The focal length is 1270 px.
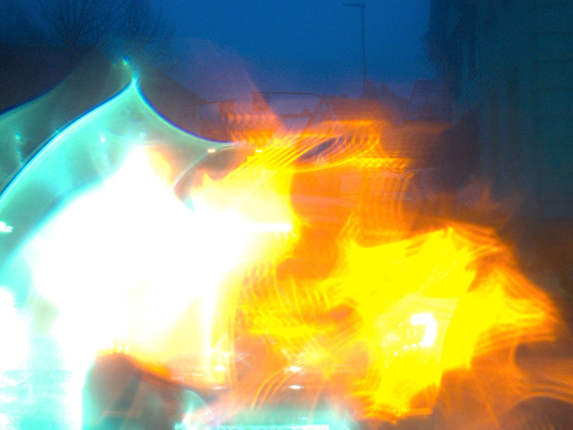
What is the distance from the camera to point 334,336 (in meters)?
5.24

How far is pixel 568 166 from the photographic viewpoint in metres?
17.0

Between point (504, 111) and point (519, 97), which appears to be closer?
point (519, 97)

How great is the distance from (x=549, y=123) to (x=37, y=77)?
23.1 metres

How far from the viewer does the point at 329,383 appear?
17.0 feet

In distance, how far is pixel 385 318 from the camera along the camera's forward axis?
528 cm

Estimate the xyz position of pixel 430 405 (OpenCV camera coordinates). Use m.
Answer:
(0.59, 0.77, 5.16)

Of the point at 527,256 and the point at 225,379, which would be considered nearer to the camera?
the point at 225,379

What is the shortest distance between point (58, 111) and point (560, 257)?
110 feet

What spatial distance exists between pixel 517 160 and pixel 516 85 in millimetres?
1200

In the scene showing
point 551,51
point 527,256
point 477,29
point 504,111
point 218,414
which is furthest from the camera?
point 477,29

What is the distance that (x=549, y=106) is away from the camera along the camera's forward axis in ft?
56.0

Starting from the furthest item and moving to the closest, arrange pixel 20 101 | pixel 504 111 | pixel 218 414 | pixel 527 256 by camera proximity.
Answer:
1. pixel 20 101
2. pixel 504 111
3. pixel 527 256
4. pixel 218 414

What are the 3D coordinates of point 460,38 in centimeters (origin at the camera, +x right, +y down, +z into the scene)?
(436, -438, 3165)

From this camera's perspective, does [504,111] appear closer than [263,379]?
No

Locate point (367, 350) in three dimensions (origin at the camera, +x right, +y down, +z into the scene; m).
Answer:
(0.33, 0.56, 5.23)

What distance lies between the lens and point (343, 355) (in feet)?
17.1

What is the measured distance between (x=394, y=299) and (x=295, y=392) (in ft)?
1.86

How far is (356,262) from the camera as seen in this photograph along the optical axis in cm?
538

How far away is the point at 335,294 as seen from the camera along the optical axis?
531 cm

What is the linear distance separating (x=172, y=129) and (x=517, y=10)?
53.6 meters

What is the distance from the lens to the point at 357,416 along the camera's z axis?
515 cm

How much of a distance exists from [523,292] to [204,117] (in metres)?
56.8
